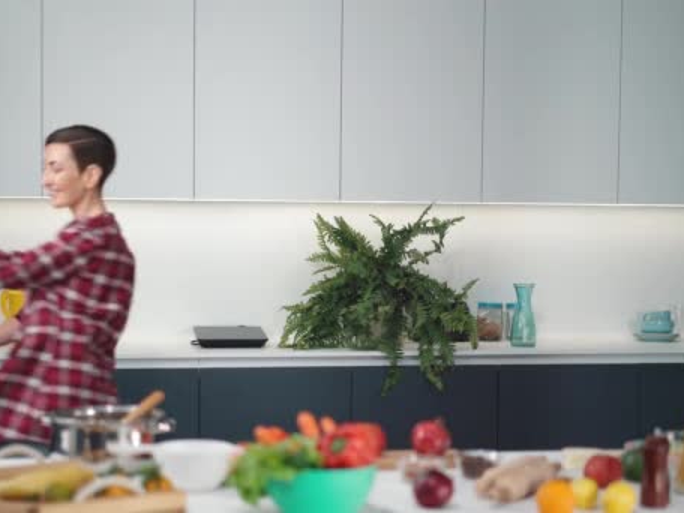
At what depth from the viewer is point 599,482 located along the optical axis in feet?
7.95

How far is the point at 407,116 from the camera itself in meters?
4.88

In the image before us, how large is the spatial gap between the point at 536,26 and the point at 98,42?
1.82 meters

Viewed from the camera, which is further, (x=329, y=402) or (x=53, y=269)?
(x=329, y=402)

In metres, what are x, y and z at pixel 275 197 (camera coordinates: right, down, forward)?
(-0.27, -0.24, 4.78)

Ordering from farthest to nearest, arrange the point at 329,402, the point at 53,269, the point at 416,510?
the point at 329,402, the point at 53,269, the point at 416,510

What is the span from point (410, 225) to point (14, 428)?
2229 mm

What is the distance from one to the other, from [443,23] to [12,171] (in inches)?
72.5

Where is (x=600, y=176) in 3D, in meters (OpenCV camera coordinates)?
(1.11, -0.34, 5.06)

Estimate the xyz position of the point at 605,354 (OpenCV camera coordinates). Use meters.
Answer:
(1.07, 0.40, 4.81)

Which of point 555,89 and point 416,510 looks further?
point 555,89

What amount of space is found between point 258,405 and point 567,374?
1263 millimetres

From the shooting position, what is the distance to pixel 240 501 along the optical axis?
226cm

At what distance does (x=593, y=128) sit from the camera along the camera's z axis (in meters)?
5.07

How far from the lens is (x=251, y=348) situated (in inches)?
181

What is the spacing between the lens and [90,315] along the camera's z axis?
290 centimetres

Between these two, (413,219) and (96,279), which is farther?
(413,219)

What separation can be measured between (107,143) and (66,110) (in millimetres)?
1630

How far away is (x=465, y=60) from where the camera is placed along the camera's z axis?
16.2 feet

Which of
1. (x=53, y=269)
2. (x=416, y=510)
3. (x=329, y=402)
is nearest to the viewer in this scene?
(x=416, y=510)

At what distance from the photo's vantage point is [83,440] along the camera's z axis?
7.07 feet

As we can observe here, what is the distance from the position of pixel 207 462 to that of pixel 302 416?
0.89ft

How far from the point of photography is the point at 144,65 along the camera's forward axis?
4.66m
